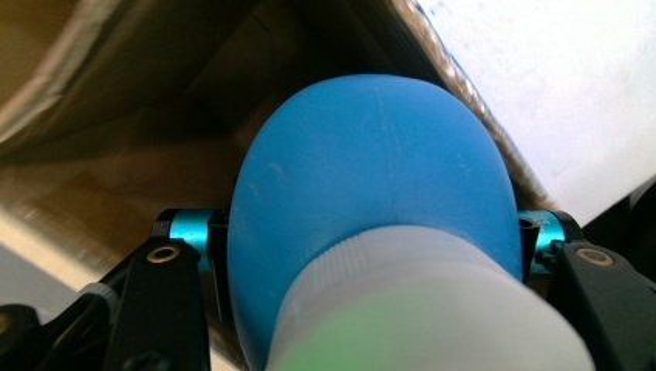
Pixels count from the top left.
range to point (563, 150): 262 millimetres
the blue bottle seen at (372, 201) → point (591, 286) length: 52 millimetres
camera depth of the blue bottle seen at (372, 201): 83 millimetres
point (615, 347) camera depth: 60 millimetres
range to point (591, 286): 74 millimetres
